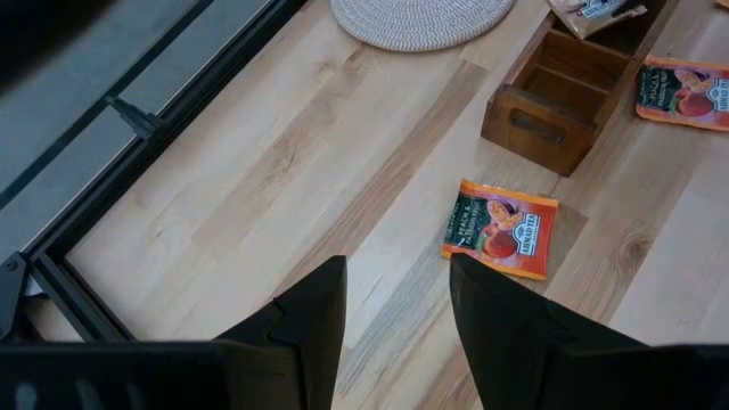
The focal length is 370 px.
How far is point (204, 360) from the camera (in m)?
0.035
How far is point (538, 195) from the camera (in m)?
0.288
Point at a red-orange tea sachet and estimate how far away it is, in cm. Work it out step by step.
Location: (501, 229)
Opposite edges: (450, 219), (549, 241)
Size in pixels = √((549 - 450)² + (241 - 219)²) = 101 px
True size ≈ 7.3 cm
Distance = focal length · true size / size in pixels = 370 · 7.3 / 101 = 26.7 cm
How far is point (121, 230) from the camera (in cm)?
33.8
